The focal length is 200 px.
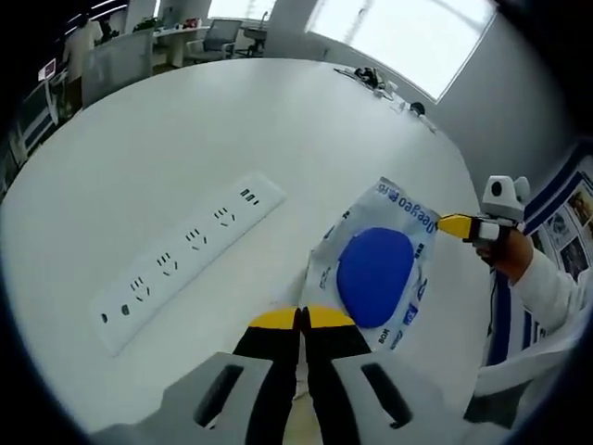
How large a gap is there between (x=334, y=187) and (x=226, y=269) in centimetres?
19.8

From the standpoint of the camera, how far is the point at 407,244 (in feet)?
0.61

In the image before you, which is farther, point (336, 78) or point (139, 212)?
point (336, 78)

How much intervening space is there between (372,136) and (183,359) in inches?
22.65

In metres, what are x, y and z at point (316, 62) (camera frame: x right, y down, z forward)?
(0.081, -0.949, 0.890)

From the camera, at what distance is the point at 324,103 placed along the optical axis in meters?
0.49

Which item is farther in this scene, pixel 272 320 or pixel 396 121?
pixel 396 121

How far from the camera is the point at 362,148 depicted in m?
0.40

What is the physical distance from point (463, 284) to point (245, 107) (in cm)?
60.1

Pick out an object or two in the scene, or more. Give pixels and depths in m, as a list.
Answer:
- white worktop (185, 138): 0.251 m
- blue-disc packet (375, 273): 0.164 m

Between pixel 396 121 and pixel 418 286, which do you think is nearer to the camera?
pixel 418 286

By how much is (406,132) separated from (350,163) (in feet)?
1.61

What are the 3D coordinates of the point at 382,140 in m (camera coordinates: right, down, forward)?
(0.219, -0.221, 0.477)

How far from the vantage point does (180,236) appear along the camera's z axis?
0.18 metres

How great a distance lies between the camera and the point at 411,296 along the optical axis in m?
0.17

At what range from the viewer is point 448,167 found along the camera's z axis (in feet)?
2.16

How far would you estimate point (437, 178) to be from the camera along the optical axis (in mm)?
509

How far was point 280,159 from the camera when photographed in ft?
0.95
